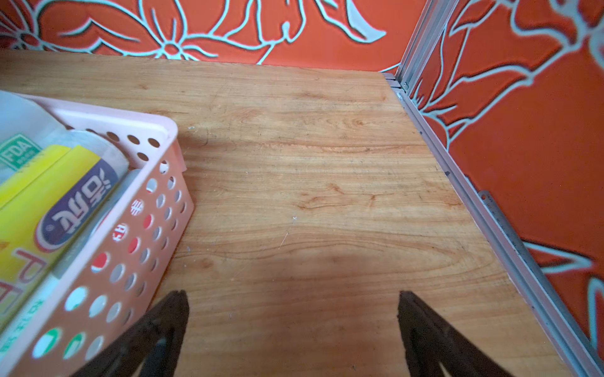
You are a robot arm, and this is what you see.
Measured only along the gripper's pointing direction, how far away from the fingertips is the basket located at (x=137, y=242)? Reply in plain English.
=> About 1.4 inches along the axis.
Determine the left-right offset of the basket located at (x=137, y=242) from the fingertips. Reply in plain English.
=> It's 3.8 inches left.
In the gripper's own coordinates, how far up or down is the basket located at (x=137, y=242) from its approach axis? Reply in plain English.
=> Just 0.1 inches up.
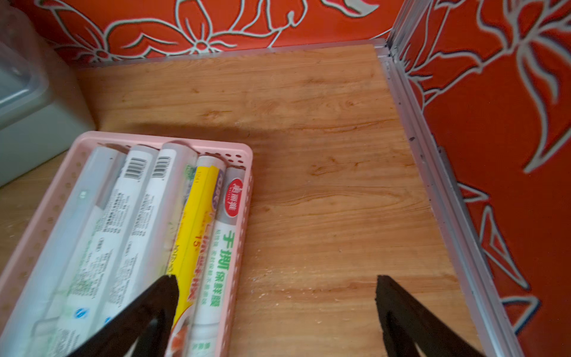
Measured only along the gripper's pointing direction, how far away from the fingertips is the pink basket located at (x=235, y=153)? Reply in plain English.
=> About 7.8 inches along the axis.
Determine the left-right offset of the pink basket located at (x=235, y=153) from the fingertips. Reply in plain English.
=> It's 2.5 inches left.
